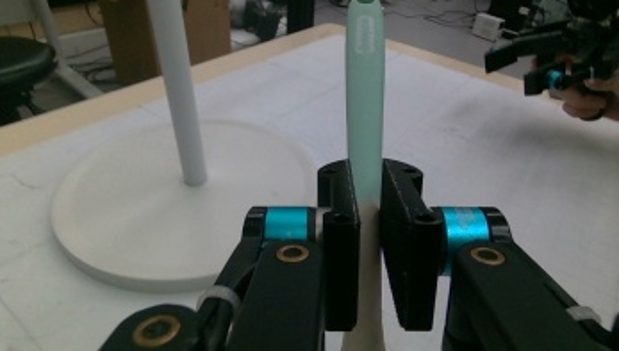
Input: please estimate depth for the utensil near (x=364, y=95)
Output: approx. 0.11 m
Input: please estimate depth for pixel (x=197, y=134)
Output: approx. 0.30 m
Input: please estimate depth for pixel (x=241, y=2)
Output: approx. 2.55 m
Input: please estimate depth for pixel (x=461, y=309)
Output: approx. 0.07 m
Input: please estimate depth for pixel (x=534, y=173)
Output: approx. 0.39 m
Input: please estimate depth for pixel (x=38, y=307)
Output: approx. 0.24 m
